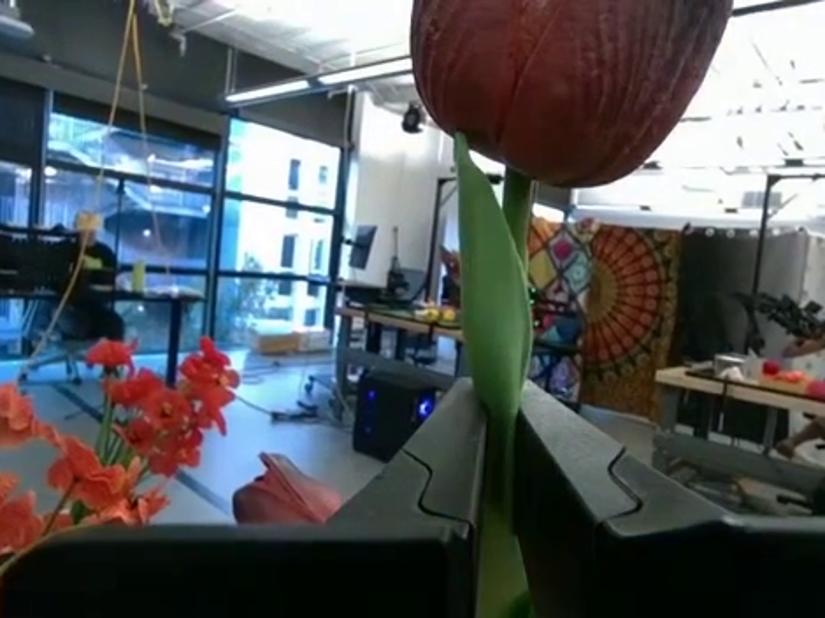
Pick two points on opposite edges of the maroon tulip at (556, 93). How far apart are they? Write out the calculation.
Actual span ≈ 4.9 cm
Endpoints: (420, 93), (695, 93)
Apparent span = 695 − 420 = 275 px
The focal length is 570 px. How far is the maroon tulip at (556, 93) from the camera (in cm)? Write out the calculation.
Distance from the camera = focal length × actual span ÷ apparent span = 570 × 4.9 ÷ 275 = 10.2 cm
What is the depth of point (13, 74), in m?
3.998
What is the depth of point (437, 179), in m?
5.273
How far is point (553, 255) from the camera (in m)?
5.207
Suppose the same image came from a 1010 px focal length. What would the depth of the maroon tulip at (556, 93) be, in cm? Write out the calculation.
Distance from the camera = focal length × actual span ÷ apparent span = 1010 × 4.9 ÷ 275 = 18.0 cm
